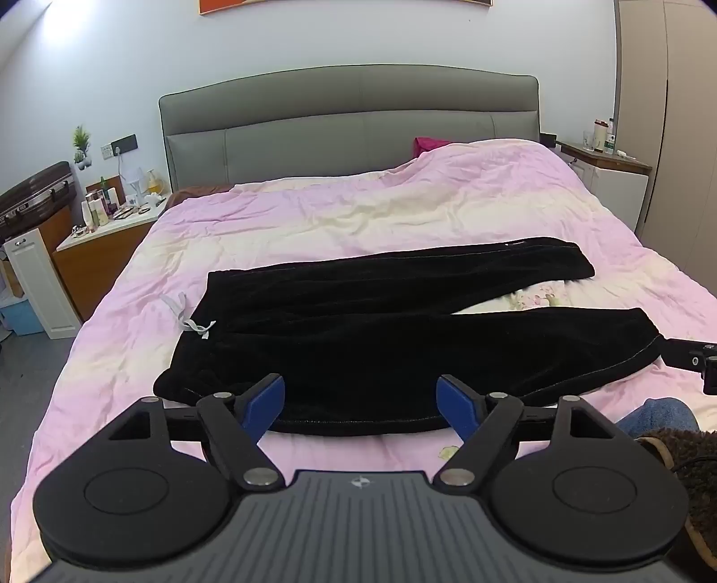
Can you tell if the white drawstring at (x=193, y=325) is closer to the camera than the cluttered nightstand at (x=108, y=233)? yes
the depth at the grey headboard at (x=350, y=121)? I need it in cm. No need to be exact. 123 centimeters
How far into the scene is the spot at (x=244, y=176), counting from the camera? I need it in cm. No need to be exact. 125 centimeters
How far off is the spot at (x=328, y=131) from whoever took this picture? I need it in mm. 1234 millimeters
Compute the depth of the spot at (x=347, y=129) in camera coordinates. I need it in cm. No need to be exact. 124 centimeters
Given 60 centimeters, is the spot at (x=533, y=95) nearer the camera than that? no
